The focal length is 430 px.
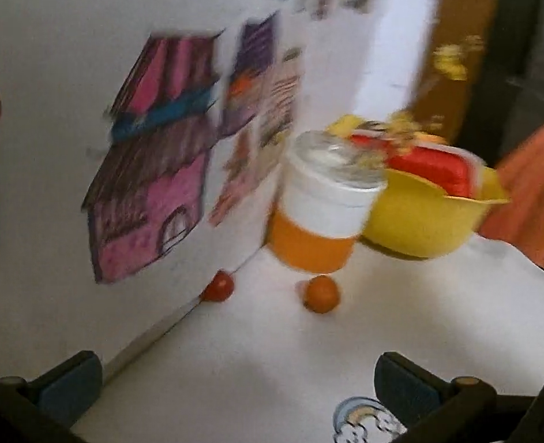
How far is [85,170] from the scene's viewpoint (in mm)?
145

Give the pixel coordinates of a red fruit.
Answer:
(218, 290)

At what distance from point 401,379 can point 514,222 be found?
0.78m

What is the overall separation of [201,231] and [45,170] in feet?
0.38

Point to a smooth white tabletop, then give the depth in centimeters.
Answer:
[408, 325], 34.7 centimeters

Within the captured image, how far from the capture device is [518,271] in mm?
501

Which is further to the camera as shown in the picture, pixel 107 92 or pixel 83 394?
pixel 107 92

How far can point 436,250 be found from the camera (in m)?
0.43

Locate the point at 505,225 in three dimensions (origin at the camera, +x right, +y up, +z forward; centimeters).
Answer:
(47.1, -0.1, 77.0)

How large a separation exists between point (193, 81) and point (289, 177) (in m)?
0.18

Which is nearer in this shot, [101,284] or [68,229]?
[68,229]

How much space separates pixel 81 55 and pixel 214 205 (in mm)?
128

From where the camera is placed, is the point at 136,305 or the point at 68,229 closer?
the point at 68,229

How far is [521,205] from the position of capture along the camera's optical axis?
29.18 inches

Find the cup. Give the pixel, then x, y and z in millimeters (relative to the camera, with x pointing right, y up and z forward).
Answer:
[321, 209], at (40, 9, 343)

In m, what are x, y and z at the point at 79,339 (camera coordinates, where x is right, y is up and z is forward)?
(-0.084, -0.051, 0.170)

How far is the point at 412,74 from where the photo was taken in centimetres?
54.7

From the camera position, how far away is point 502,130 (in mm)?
707

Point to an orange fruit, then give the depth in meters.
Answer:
(321, 294), 0.324 meters

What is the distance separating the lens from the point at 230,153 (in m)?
0.23

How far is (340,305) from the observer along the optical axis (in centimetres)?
34.9
